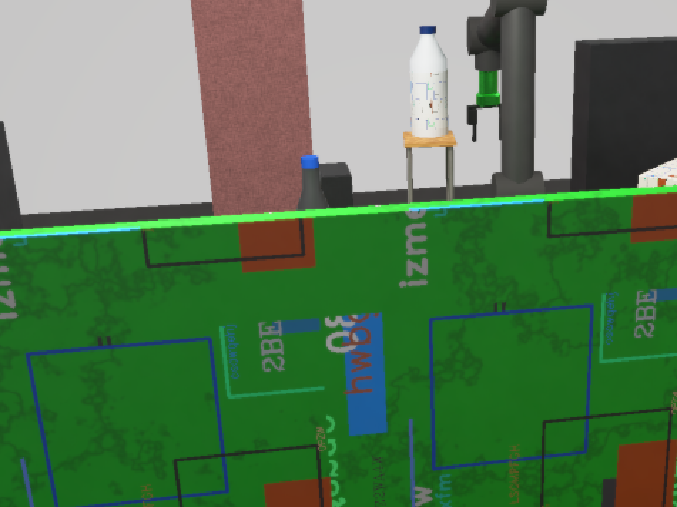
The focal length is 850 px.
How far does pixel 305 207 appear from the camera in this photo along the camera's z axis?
144.7 centimetres

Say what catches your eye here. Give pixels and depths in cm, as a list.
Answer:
- bottle (428, 86): 154.6 cm

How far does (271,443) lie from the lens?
2.174ft

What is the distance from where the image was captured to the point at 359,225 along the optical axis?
61.5 cm

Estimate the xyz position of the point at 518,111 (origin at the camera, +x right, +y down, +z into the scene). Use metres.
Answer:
(0.314, -0.248, 1.477)

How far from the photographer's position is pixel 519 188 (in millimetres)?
1507

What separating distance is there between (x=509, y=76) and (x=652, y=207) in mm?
885

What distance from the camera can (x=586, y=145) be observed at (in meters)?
2.830

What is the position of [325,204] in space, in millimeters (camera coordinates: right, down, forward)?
(-20, -83, 1456)

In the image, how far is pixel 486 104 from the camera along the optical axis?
1.861 metres

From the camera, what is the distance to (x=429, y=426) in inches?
26.35

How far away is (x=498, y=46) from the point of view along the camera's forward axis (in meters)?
1.787

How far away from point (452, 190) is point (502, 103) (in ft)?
0.590
